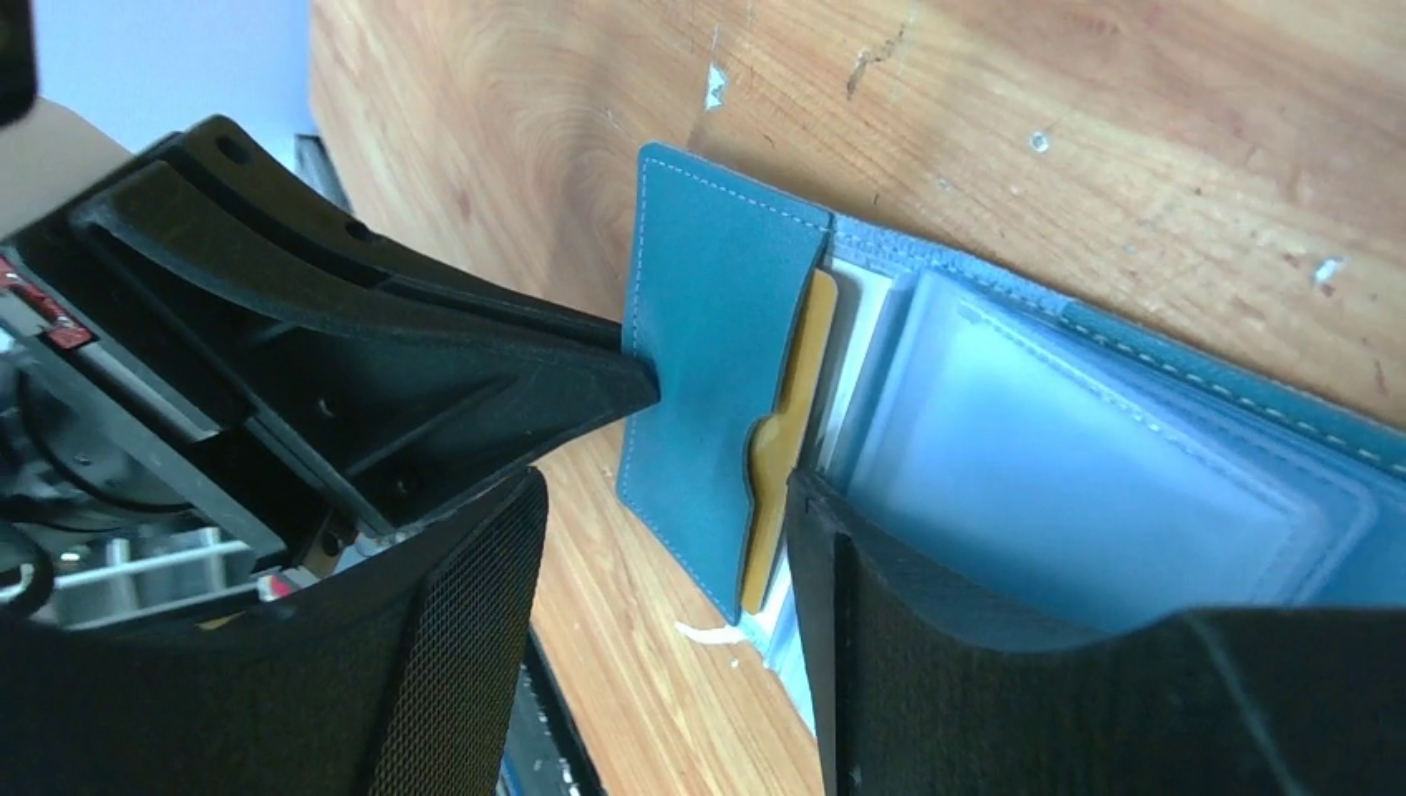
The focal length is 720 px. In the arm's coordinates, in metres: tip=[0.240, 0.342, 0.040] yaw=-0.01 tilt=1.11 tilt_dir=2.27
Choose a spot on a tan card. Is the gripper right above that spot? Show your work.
Tan card: pixel (776, 456)
Spot straight below the gripper: (734, 474)
Error right in the picture ≈ 0.013 m
Error up in the picture ≈ 0.006 m
Picture right, in the arm's axes = (cos(yaw), sin(yaw)) = (cos(-0.01), sin(-0.01)) = (1.000, -0.010)
Picture up, in the arm's axes = (-sin(yaw), cos(yaw)) = (0.010, 1.000)
Move = error right · picture right + error up · picture up = 0.013 · (1.000, -0.010) + 0.006 · (0.010, 1.000) = (0.013, 0.006) m
Goal = tip + move = (0.240, 0.342) + (0.013, 0.006) = (0.253, 0.348) m
Distance to move = √(0.013² + 0.006²) = 0.014 m
Lined up (within 0.02 m)? 0.014 < 0.02, so yes
